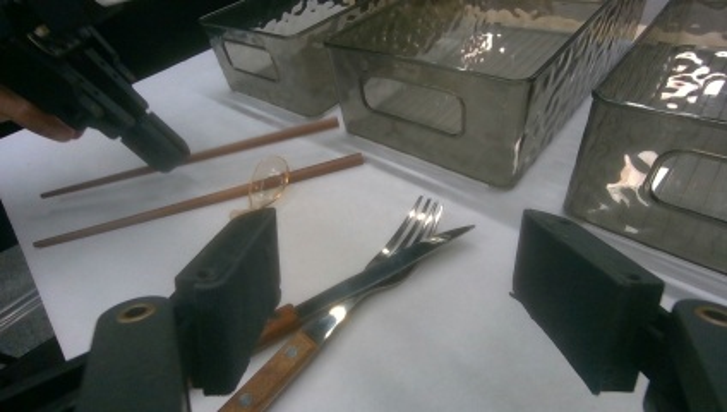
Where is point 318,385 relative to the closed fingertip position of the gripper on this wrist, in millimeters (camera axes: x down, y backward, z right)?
(77, -60, -30)

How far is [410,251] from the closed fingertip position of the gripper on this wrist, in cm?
10.1

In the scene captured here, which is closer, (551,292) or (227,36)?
(551,292)

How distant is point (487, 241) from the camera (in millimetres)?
217

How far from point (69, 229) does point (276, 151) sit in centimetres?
16.9

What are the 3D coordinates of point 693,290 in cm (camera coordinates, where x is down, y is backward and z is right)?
(4.0, -17.6, 15.7)

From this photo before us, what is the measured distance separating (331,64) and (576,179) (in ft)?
0.597

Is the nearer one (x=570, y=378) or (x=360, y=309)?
(x=570, y=378)

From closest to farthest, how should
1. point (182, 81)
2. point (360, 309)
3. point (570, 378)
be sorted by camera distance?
1. point (570, 378)
2. point (360, 309)
3. point (182, 81)

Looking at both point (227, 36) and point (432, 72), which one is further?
point (227, 36)

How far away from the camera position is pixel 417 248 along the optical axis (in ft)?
0.690

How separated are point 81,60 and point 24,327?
1.211 m

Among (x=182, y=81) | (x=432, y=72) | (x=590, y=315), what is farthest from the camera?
(x=182, y=81)

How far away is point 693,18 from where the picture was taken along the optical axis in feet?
1.050

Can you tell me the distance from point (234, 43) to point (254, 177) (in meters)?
0.149

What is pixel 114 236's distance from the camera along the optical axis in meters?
0.271

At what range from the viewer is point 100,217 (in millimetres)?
289

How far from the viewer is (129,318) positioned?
0.062 metres

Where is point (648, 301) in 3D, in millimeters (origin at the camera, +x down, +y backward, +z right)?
(17, -66, 51)

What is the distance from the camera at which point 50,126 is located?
0.217 meters

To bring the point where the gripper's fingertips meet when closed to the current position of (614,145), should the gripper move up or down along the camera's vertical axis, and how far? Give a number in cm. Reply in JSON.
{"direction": "up", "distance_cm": 3.5}

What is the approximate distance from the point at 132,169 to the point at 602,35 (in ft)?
1.286

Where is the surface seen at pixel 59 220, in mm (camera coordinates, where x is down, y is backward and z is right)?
(12, -294, -241)

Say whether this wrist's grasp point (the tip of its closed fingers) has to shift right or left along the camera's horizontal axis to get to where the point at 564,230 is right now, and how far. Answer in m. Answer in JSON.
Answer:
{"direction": "right", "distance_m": 0.037}

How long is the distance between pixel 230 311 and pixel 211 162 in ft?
0.920

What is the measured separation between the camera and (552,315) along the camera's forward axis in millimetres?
85

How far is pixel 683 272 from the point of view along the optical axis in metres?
0.183
